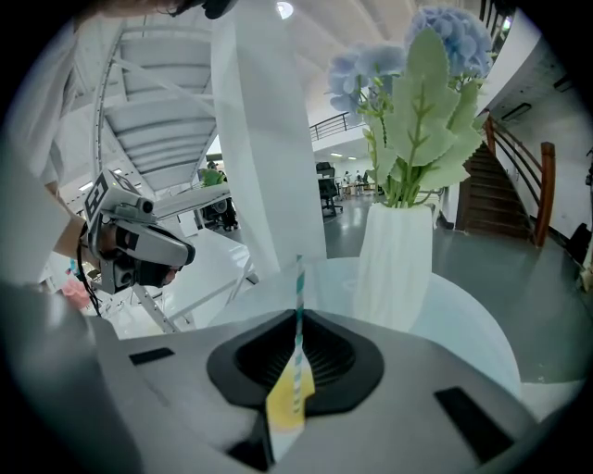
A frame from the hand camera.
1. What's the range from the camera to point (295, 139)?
38.7 centimetres
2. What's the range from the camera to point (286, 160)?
38.0 centimetres
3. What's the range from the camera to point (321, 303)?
28.8 centimetres
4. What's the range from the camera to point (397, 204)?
8.7 centimetres
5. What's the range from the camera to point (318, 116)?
386.8 centimetres
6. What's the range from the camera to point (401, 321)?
9.9 centimetres
